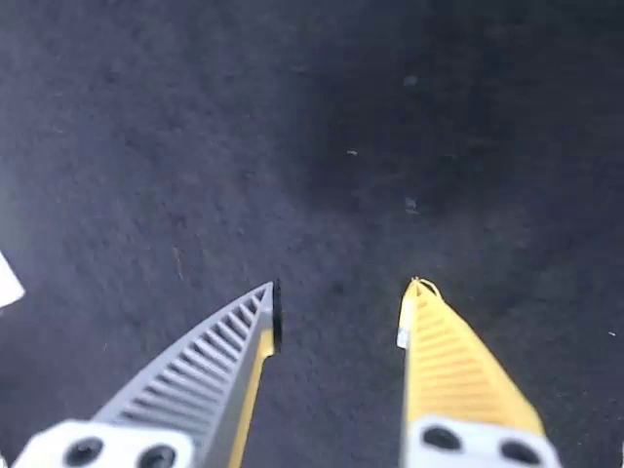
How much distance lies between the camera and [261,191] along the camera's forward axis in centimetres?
15.5

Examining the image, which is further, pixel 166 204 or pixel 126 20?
pixel 166 204

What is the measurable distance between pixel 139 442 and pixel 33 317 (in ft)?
0.473

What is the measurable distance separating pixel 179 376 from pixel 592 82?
0.141 metres

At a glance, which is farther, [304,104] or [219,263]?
[219,263]

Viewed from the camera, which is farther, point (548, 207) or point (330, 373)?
point (330, 373)

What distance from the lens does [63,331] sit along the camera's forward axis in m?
0.188

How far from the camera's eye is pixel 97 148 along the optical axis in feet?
0.510

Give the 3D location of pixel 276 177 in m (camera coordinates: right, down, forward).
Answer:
(-0.009, -0.017, 0.153)

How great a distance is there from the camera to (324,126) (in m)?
0.146

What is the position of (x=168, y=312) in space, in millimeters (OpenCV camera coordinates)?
(-54, 34, 179)

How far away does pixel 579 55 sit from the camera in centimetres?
13.1

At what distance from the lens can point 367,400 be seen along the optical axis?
18.8cm

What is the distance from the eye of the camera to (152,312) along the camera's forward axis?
0.180 metres

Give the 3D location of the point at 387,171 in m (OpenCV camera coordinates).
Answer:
(0.029, -0.019, 0.149)

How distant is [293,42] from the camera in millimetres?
137

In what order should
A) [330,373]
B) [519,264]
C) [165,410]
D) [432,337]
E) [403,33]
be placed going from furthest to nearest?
[330,373] > [519,264] > [403,33] > [432,337] > [165,410]

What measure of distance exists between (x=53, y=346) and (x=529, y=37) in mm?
213

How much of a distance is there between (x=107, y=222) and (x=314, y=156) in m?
0.081

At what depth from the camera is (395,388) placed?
0.602 ft

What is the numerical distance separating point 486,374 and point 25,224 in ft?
0.542

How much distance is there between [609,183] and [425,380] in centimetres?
10.0

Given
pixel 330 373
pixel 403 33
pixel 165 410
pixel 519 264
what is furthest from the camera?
pixel 330 373
